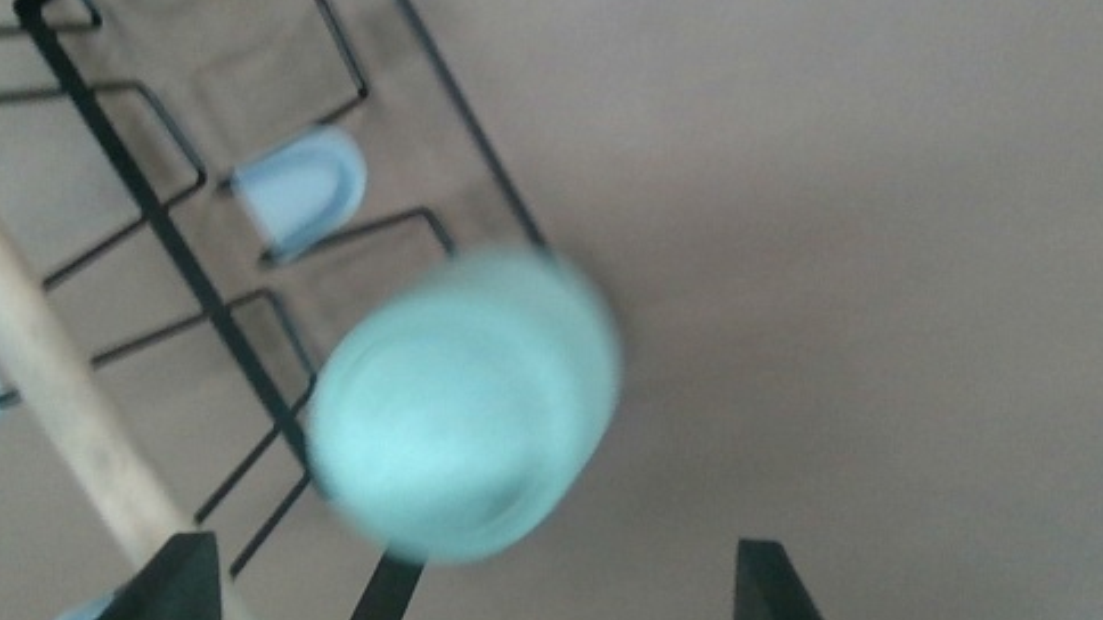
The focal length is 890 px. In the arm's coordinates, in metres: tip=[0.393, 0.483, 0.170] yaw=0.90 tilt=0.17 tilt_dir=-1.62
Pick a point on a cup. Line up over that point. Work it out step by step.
Cup: at (468, 404)
Going straight down, the gripper lands at: (534, 417)
Gap right in the picture ≈ -0.017 m
Gap up in the picture ≈ 0.003 m
Picture right, in the arm's axes = (cos(yaw), sin(yaw)) = (cos(0.90), sin(0.90)) = (0.622, 0.783)
Picture up, in the arm's axes = (-sin(yaw), cos(yaw)) = (-0.783, 0.622)
Move = gap right × picture right + gap up × picture up = -0.017 × (0.622, 0.783) + 0.003 × (-0.783, 0.622) = (-0.013, -0.011) m
Target = tip + move = (0.393, 0.483) + (-0.013, -0.011) = (0.380, 0.472) m
Distance to move = √((-0.013)² + (-0.011)²) = 0.017 m
Lined up already (within 0.02 m)? 0.017 < 0.02, so yes
